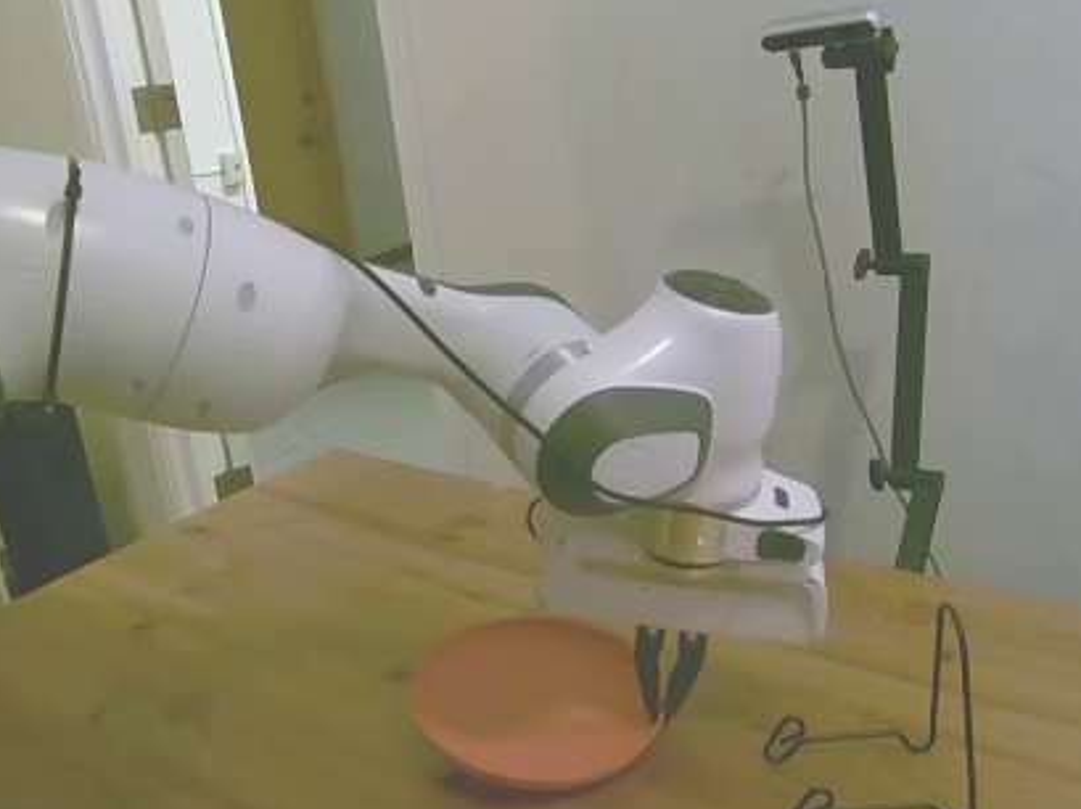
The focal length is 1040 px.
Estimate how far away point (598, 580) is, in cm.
71.0
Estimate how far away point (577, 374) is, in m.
0.583
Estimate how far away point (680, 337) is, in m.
0.591
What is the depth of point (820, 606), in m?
0.678
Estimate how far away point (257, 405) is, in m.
0.471
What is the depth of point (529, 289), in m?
0.682
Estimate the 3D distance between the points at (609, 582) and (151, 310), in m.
0.398
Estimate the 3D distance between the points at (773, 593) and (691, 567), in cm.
6.3
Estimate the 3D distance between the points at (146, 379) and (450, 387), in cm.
25.5
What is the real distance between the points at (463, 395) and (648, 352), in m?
0.133
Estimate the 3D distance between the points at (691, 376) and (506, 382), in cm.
10.8
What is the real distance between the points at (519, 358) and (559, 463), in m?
0.076
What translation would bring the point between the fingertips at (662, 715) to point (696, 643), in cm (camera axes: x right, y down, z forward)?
1.6, -6.7, -4.8
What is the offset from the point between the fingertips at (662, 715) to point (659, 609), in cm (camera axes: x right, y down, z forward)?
-1.2, -9.5, -6.3
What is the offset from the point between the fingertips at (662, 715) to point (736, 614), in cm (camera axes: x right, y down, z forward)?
3.7, -9.5, -7.3
